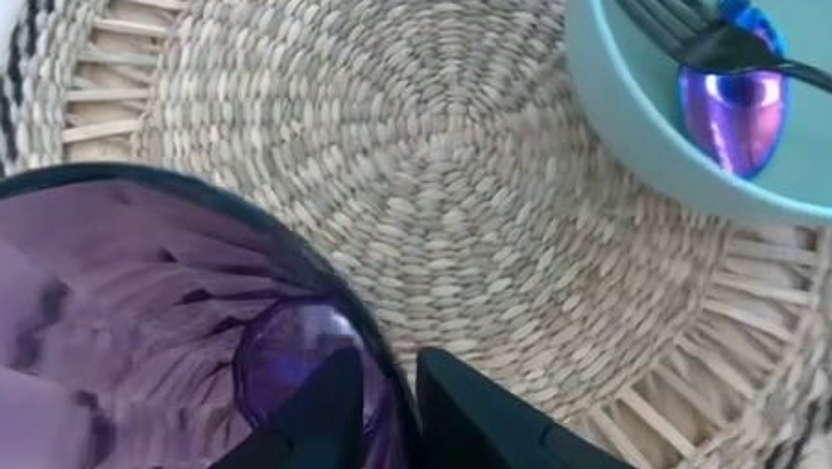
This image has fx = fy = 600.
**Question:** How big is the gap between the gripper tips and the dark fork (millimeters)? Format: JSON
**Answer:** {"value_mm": 201}

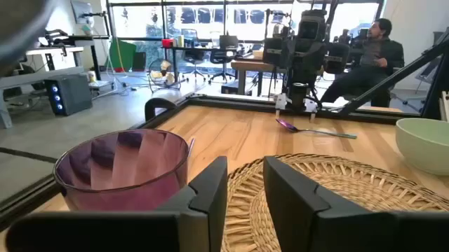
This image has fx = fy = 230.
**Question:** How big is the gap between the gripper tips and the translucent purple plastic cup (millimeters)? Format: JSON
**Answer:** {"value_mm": 138}

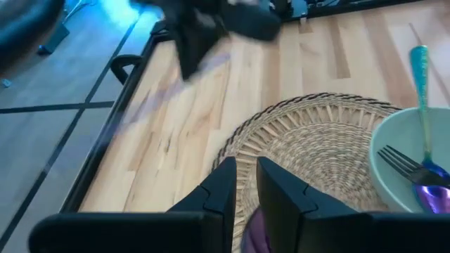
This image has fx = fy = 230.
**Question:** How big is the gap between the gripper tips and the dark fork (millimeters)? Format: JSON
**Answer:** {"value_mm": 278}

